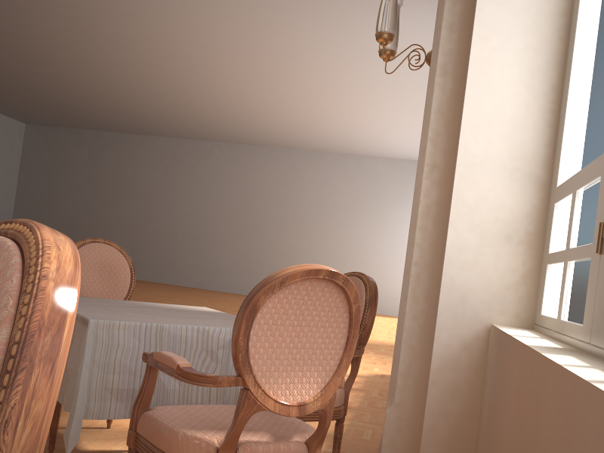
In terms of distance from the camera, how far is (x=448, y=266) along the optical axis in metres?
2.56

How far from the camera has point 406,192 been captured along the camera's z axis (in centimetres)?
1715

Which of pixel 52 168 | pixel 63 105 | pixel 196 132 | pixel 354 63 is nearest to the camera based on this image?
pixel 354 63

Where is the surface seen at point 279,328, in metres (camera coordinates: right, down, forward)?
(-0.06, 0.27, 1.75)

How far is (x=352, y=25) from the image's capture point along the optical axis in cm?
848

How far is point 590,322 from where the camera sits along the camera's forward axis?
168 cm

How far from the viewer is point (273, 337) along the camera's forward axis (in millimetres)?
1747

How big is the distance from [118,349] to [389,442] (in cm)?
125

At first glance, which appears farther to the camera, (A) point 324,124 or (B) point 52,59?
(A) point 324,124

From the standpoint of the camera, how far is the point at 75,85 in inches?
538

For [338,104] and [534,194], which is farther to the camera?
[338,104]

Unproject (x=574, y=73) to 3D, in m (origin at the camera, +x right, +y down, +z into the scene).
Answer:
(0.96, -0.54, 2.40)

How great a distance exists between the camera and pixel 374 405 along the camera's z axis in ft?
15.8

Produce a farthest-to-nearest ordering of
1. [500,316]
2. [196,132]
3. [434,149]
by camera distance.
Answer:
[196,132], [434,149], [500,316]

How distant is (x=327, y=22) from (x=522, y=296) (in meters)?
6.63

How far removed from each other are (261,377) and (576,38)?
1666mm

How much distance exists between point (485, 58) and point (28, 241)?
2.23 meters

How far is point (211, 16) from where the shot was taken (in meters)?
8.80

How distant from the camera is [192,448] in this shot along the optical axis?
1763 mm

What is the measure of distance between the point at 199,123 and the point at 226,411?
14349mm

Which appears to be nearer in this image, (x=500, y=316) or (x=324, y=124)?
(x=500, y=316)

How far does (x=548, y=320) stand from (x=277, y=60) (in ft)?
28.3

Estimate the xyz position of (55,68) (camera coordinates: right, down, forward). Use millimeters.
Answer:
(-4588, -2941, 12462)
